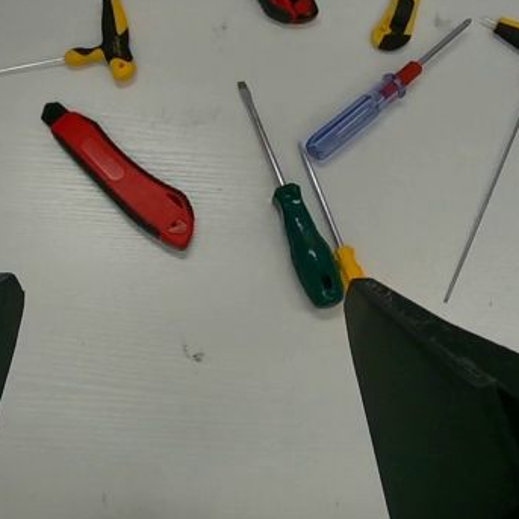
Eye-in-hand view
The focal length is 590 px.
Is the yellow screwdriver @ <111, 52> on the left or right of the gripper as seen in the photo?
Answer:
left
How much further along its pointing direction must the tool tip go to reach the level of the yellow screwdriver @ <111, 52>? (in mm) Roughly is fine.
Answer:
324
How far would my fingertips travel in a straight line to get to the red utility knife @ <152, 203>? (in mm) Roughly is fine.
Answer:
295
